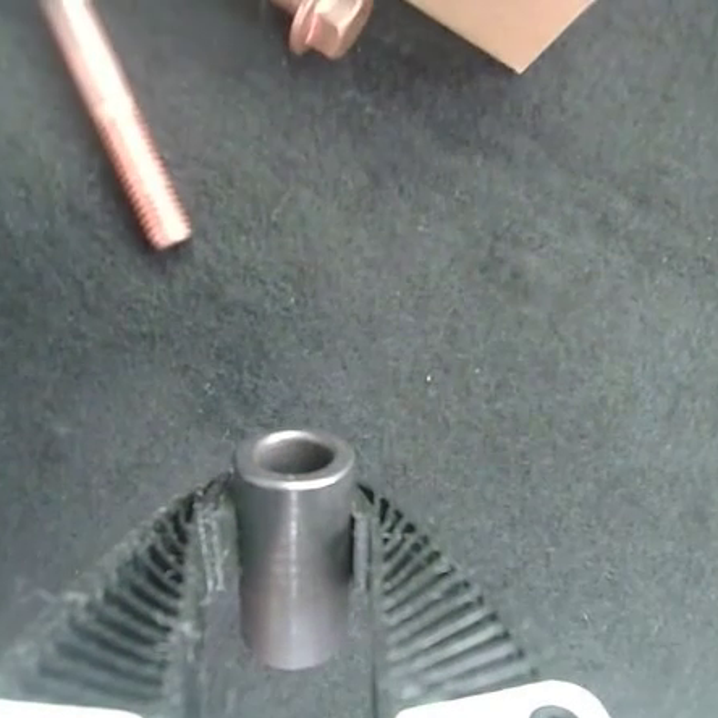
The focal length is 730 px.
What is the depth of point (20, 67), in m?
0.160
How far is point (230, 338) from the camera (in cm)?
16.7
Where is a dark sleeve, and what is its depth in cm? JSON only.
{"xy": [293, 558], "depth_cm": 11.3}
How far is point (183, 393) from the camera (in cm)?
16.7
